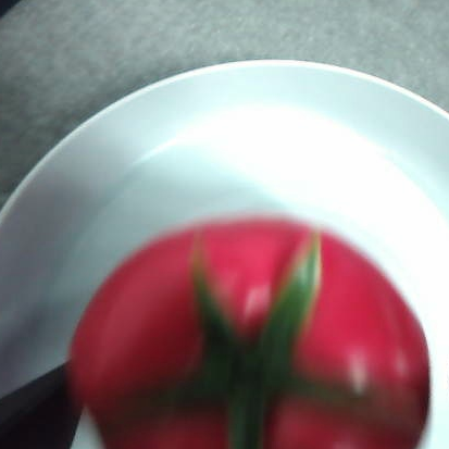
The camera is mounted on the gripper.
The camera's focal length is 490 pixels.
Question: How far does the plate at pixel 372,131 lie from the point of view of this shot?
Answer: The photo places the plate at pixel 372,131 at a depth of 168 mm.

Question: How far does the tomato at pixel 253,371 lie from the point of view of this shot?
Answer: The photo places the tomato at pixel 253,371 at a depth of 92 mm.

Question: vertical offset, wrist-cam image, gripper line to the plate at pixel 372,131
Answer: The up/down offset of the plate at pixel 372,131 from the tool axis, in the gripper's frame, is 50 mm up.

